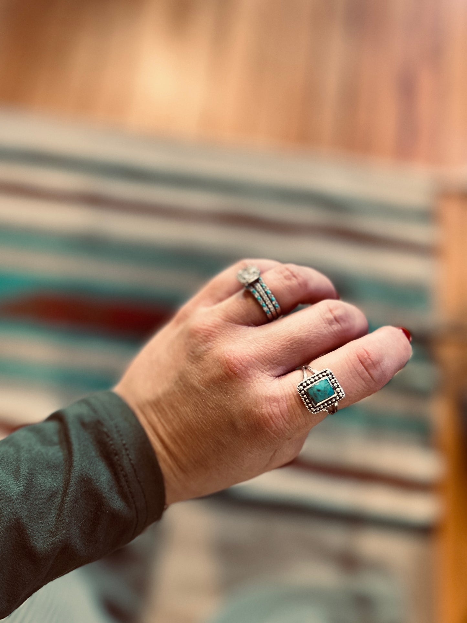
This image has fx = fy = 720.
- Need depth of the silver ring with turquoise row located at column 260, row 291 from the camera.
- Its depth is about 0.278 m.
- How far away does point column 32, row 530 sit from the point where this was shot?
- Estimated at 0.247 m.
- Estimate depth: the jacket cuff.
- 0.271 m or so.
- what depth is point column 164, row 481 at
- I'd estimate 0.278 m.
- Under 0.41 m from the camera, point column 44, row 488? Return a boolean.
- True
- Is distance camera to point column 186, row 433 smaller than 0.6 m? Return a boolean.
- True
- Now find how far the jacket cuff located at column 133, row 456 is from the silver ring with turquoise row located at column 260, row 291.
- ~0.079 m
